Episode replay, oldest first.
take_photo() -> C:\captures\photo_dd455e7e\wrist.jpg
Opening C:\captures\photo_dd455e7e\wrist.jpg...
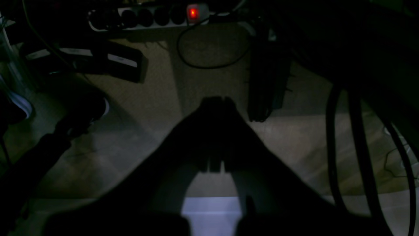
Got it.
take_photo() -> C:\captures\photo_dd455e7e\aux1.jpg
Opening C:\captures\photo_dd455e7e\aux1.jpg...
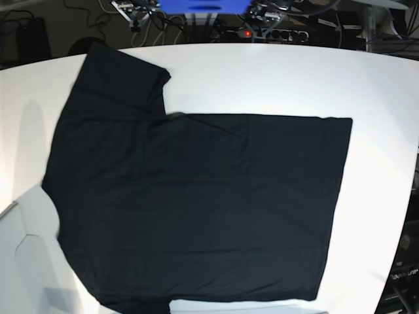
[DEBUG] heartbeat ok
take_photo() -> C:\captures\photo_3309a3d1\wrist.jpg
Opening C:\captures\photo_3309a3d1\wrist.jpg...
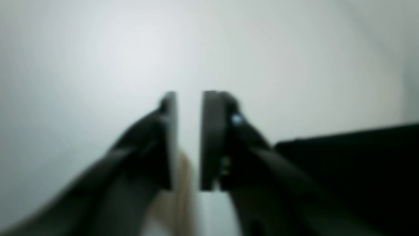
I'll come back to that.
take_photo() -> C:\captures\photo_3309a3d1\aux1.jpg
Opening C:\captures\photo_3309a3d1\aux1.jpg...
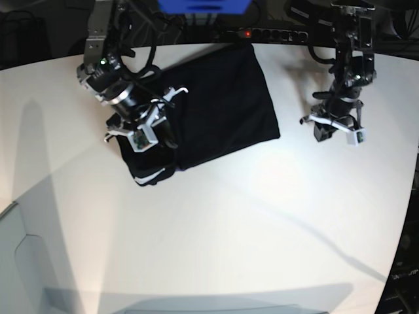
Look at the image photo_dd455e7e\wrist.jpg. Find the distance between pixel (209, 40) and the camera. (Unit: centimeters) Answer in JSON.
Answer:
{"answer_cm": 56.4}
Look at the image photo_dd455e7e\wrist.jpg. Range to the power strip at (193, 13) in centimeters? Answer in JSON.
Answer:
{"answer_cm": 43.0}
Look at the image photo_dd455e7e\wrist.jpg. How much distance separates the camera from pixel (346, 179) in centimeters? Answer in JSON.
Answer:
{"answer_cm": 98.9}
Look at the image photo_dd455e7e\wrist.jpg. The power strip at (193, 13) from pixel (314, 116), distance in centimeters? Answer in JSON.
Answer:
{"answer_cm": 62.2}
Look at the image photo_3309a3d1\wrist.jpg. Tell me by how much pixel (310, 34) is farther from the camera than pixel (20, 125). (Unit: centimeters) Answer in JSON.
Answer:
{"answer_cm": 8.2}
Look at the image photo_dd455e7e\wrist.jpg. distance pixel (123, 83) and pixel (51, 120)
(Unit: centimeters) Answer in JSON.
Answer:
{"answer_cm": 42.8}
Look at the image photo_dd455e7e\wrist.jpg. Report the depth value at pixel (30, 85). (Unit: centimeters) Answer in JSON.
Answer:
{"answer_cm": 64.6}
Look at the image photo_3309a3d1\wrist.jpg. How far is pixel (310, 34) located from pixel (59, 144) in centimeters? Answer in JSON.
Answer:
{"answer_cm": 21.1}
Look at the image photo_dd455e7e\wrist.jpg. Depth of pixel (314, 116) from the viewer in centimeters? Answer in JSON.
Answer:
{"answer_cm": 74.8}
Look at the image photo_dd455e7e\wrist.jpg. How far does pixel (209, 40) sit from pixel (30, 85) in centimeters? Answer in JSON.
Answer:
{"answer_cm": 68.1}
